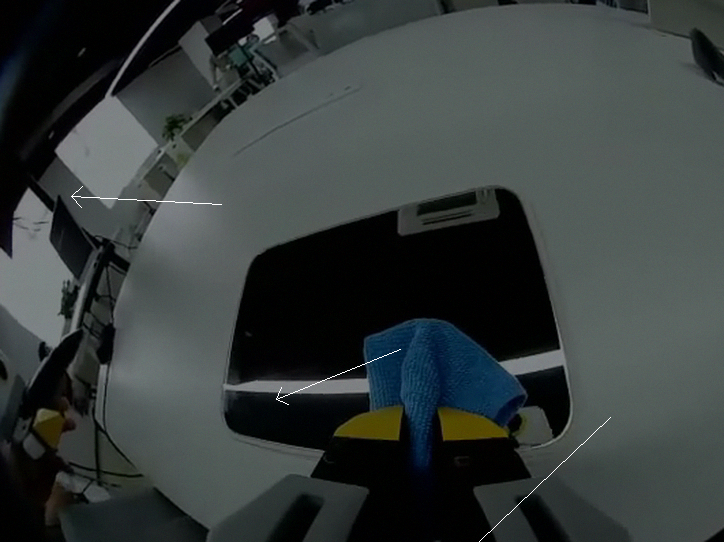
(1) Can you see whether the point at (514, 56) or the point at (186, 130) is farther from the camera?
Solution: point at (186, 130)
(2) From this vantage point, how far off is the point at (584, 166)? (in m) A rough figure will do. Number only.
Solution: 0.15
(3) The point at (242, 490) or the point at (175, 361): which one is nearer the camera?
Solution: point at (242, 490)
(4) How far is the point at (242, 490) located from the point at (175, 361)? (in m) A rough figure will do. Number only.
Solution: 0.16
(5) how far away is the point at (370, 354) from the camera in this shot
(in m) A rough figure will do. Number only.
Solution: 0.13
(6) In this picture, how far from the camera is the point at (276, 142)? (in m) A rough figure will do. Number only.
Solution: 0.40
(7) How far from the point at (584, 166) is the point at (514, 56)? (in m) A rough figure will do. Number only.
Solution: 0.27
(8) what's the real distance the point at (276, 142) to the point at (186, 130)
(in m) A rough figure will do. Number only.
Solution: 4.47
